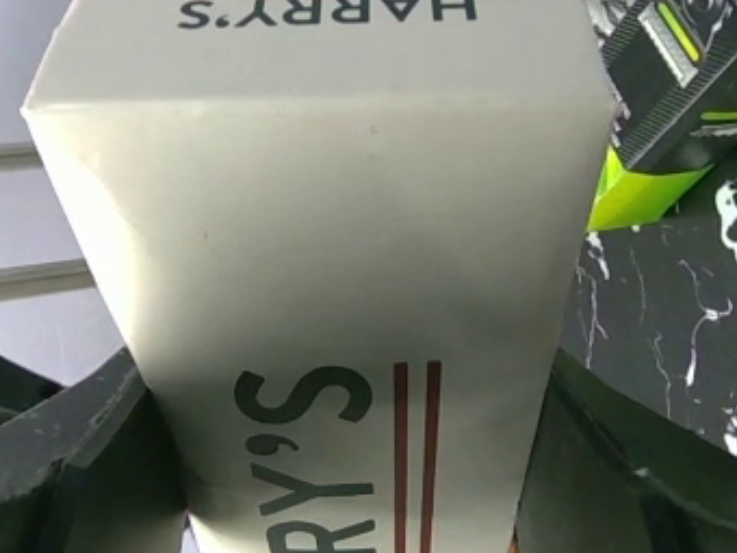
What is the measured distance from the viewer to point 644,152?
1.089 feet

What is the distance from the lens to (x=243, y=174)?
81 millimetres

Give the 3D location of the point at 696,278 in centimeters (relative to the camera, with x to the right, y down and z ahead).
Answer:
(15.0, 0.1, 38.7)

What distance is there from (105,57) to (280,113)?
0.02m

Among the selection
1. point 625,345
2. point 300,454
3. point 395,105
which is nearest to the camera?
point 395,105

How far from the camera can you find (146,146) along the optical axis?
0.08 metres

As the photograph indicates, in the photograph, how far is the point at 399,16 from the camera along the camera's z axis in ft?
0.28

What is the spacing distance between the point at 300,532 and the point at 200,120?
0.236 feet

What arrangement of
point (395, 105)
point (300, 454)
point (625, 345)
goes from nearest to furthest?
point (395, 105)
point (300, 454)
point (625, 345)

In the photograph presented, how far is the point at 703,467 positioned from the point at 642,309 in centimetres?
35.1

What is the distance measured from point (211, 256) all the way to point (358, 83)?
0.081 feet

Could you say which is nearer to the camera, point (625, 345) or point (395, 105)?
point (395, 105)

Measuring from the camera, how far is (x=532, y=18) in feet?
0.27

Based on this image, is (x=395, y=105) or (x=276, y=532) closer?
(x=395, y=105)

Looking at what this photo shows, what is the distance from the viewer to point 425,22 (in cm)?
8.3

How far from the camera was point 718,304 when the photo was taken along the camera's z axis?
0.38m

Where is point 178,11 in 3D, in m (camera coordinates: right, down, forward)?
(-0.020, -0.028, 0.087)

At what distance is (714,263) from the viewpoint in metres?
0.38

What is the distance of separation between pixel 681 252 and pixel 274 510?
31.6 centimetres

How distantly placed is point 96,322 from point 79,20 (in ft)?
2.53

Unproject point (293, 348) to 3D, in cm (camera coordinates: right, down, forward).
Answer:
(-0.8, 0.8, 9.7)

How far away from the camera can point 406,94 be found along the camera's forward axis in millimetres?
75

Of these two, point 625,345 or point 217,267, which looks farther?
point 625,345
